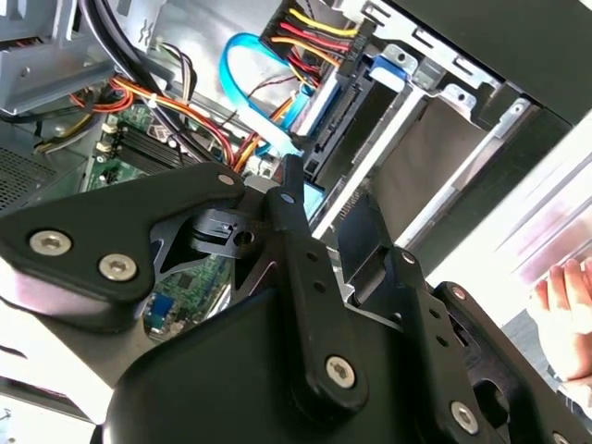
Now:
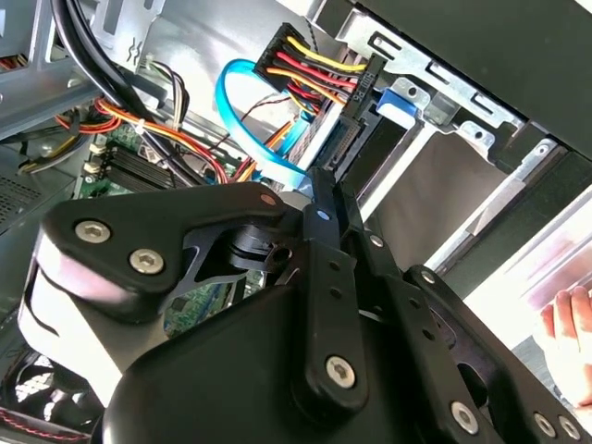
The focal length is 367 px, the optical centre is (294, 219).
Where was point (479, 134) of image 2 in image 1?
[462, 96]
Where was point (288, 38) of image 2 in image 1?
[290, 10]
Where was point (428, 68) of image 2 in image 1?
[414, 34]
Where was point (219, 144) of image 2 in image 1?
[224, 124]
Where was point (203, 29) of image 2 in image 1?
[209, 13]
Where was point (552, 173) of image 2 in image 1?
[527, 129]
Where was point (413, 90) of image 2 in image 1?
[402, 56]
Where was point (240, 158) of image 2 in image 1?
[243, 137]
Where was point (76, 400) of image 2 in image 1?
hidden
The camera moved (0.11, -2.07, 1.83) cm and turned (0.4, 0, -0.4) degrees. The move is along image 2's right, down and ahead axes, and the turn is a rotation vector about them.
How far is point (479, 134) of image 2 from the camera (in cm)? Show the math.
In image 1: (462, 96)
Lens distortion: small
Corrected for the turn = (462, 96) rotated by (-0.4, 0, 0.4) degrees = (462, 100)
Disparity in y = 100 - 134 = -34 px
Pixels from centre = 100 - 219 = -119 px
Depth = (focal length · move down - pixels from centre · move ahead) / disparity = (367 · (-2.07) - (-119) · 1.83) / (-34) = (-759.69 - (-217.77)) / (-34) = -541.92 / (-34) = 15.9 cm
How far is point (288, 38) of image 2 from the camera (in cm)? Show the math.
In image 1: (290, 10)
Lens distortion: small
Corrected for the turn = (290, 10) rotated by (-0.4, 0, 0.4) degrees = (291, 13)
Disparity in y = 13 - 38 = -25 px
Pixels from centre = 13 - 219 = -206 px
Depth = (focal length · move down - pixels from centre · move ahead) / disparity = (367 · (-2.07) - (-206) · 1.83) / (-25) = (-759.69 - (-376.98)) / (-25) = -382.71 / (-25) = 15.3 cm
